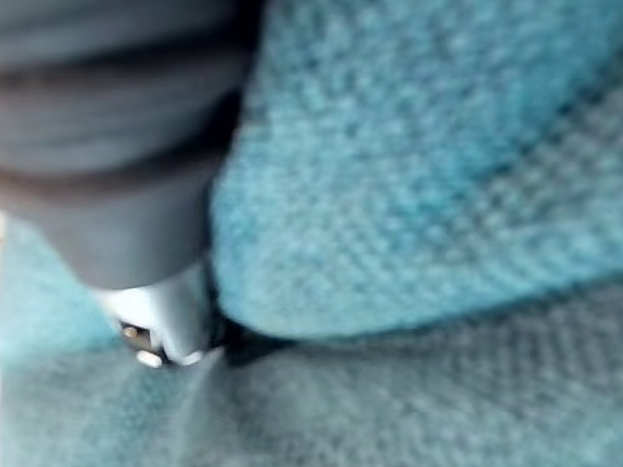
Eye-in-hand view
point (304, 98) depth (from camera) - 0.057 m
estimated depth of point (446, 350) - 0.070 m
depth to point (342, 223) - 0.072 m
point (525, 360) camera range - 0.065 m
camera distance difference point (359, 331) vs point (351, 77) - 0.021 m
